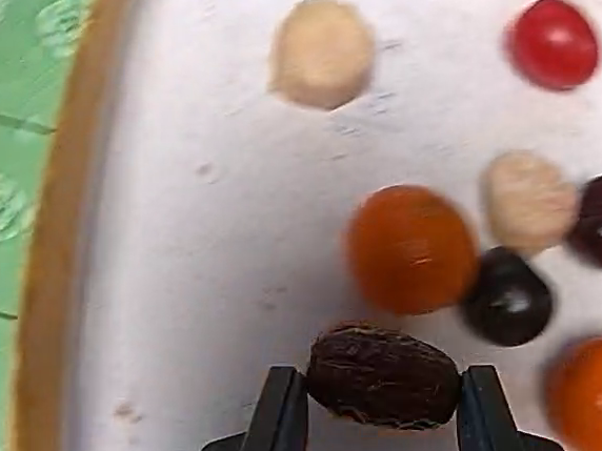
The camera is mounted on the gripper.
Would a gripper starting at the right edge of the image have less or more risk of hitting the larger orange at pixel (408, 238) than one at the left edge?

more

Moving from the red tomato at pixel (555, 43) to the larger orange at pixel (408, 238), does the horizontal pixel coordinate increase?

no

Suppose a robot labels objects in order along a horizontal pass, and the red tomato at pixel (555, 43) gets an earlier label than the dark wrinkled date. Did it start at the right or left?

right

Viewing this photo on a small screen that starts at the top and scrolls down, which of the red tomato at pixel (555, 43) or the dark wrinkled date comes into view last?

the dark wrinkled date

